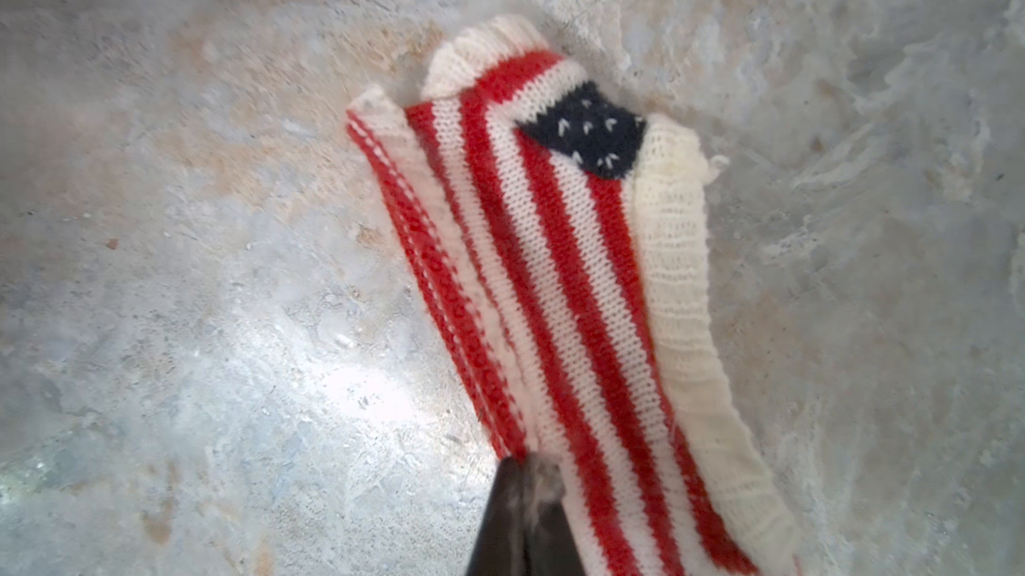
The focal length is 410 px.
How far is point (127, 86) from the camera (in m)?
0.14
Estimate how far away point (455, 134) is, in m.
0.13
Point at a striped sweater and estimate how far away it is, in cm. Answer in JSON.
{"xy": [542, 191], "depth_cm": 13.1}
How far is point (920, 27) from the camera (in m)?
0.14
